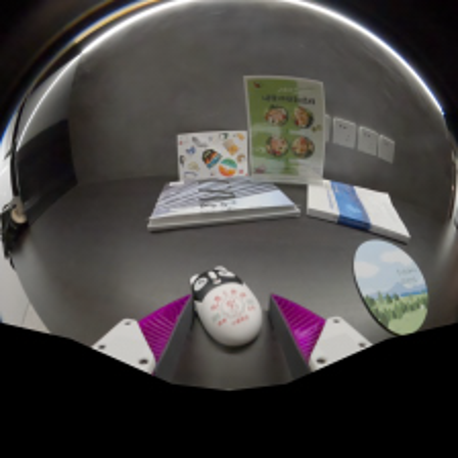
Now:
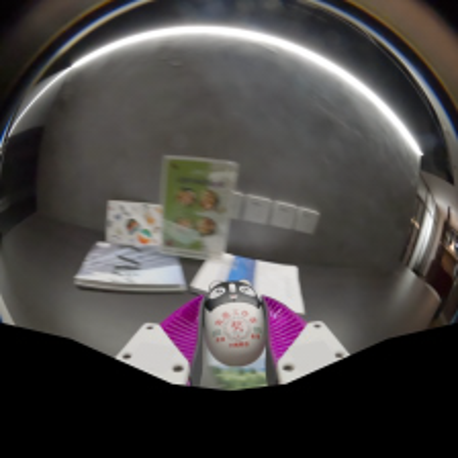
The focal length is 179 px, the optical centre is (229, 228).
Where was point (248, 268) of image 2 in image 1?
[350, 193]
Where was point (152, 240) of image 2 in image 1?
[237, 170]
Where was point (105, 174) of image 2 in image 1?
[166, 113]
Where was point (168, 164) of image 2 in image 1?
[248, 84]
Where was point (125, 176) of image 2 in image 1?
[193, 109]
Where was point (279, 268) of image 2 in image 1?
[375, 194]
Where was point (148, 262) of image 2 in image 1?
[241, 190]
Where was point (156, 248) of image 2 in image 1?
[244, 178]
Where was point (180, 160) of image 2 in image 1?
[263, 79]
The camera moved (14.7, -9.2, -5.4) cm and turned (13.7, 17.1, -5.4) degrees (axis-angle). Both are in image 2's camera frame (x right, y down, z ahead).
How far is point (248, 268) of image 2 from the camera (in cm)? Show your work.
Match in image 1: (350, 193)
Lens distortion: too large to triangulate
Depth by eye ≈ 56.0 cm
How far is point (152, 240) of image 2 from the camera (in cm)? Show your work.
Match in image 1: (237, 170)
Lens distortion: too large to triangulate
Depth by eye ≈ 59.4 cm
